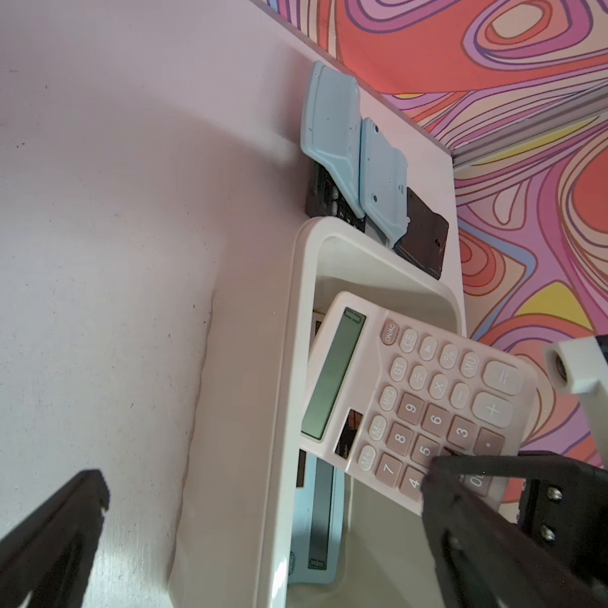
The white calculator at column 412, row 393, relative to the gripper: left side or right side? Right.
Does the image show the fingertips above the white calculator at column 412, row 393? No.
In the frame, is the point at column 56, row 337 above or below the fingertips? Above.
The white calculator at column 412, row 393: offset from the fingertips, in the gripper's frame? Right 0.112 m, down 0.084 m, forward 0.132 m.
